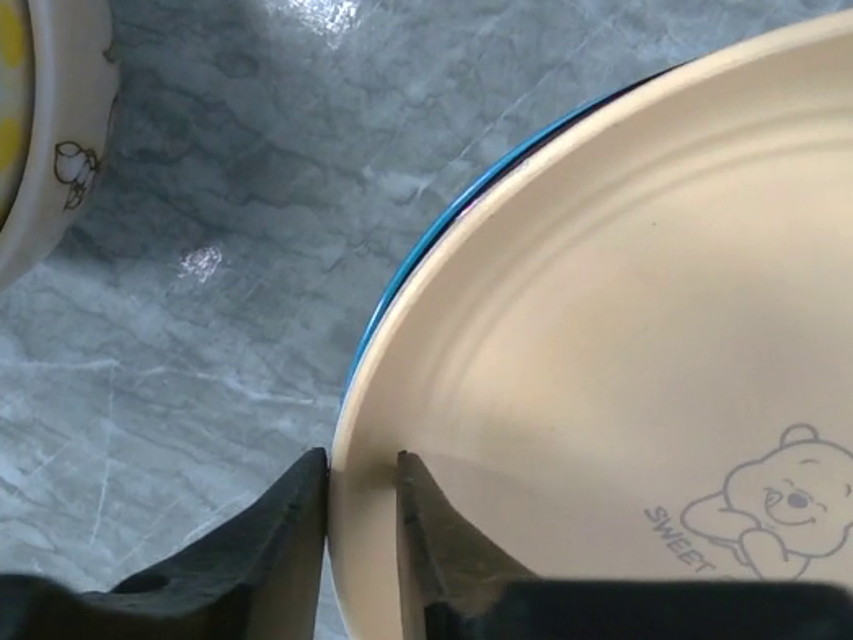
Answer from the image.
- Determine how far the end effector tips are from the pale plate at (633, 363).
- 0.068 metres
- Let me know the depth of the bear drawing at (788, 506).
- 0.155 metres
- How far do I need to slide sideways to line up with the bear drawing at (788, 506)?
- Right by 0.104 metres
